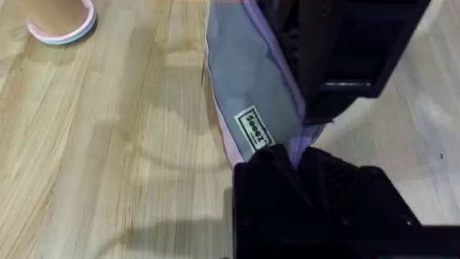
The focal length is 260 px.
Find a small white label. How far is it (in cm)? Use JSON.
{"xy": [256, 133], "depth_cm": 21.6}
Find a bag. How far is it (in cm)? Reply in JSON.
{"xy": [259, 101], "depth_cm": 21.5}
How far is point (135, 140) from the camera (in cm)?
27.1
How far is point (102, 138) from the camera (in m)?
0.273
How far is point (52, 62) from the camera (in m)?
0.311
